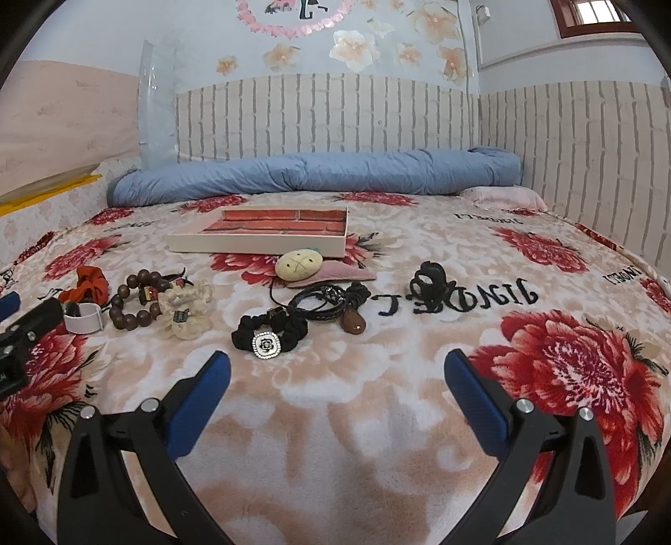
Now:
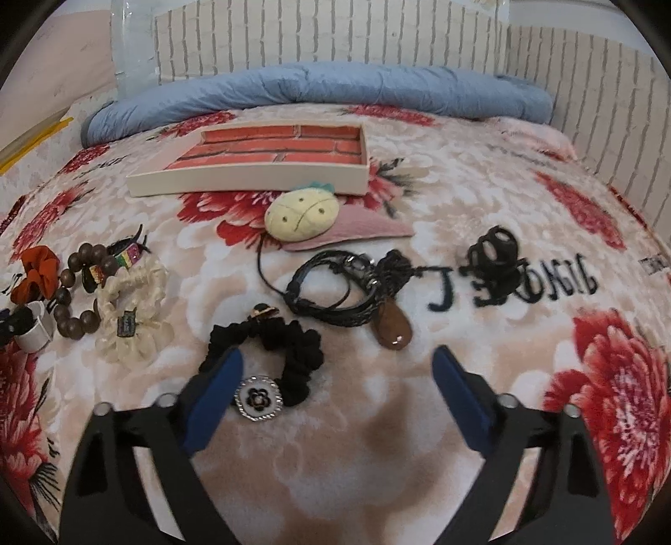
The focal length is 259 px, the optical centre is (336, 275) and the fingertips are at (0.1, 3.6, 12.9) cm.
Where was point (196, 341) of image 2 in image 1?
[229, 328]
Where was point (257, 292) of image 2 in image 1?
[270, 306]
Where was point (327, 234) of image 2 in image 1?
[315, 276]
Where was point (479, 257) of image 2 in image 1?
[419, 287]
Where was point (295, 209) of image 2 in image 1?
[294, 259]
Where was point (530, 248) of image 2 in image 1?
[469, 280]
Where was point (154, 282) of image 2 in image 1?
[205, 291]
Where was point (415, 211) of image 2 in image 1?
[380, 266]
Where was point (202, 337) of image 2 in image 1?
[233, 326]
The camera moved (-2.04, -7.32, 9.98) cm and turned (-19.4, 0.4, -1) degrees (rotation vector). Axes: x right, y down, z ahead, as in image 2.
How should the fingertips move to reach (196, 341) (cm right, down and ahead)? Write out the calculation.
Match in image 1: (229, 328)
Lens distortion: large, but it has little effect on this depth
Without the rotation = (229, 328) rotated by (19.4, -0.4, 1) degrees = (228, 238)
Parallax in y = 238 − 341 = -103 px
Pixels from centre = 238 − 275 = -37 px
Depth = (focal length × move down − pixels from centre × move ahead) ÷ parallax = (259 × (-7.32) − (-37) × 9.98) ÷ (-103) = (-1895.88 − (-369.26)) ÷ (-103) = -1526.62 ÷ (-103) = 14.8 cm
Right of the camera ≈ -9.1 cm
Down from the camera ≈ 4.4 cm
Offset = (right, down, depth) − fingertips = (-9.1, 4.4, 14.8) − (0.1, 3.6, 12.9) = (-9.2, 0.8, 1.9) cm
If I closed now, would that point be between the fingertips? no
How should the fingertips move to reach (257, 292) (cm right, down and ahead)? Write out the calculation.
Match in image 1: (270, 306)
Lens distortion: small
Without the rotation = (270, 306) rotated by (19.4, -0.4, 1) degrees = (267, 216)
Parallax in y = 216 − 292 = -76 px
Pixels from centre = 216 − 275 = -59 px
Depth = (focal length × move down − pixels from centre × move ahead) ÷ parallax = (259 × (-7.32) − (-59) × 9.98) ÷ (-76) = (-1895.88 − (-588.82)) ÷ (-76) = -1307.06 ÷ (-76) = 17.2 cm
Right of the camera ≈ -5.4 cm
Down from the camera ≈ 1.2 cm
Offset = (right, down, depth) − fingertips = (-5.4, 1.2, 17.2) − (0.1, 3.6, 12.9) = (-5.5, -2.4, 4.3) cm
If I closed now, would that point be between the fingertips? no
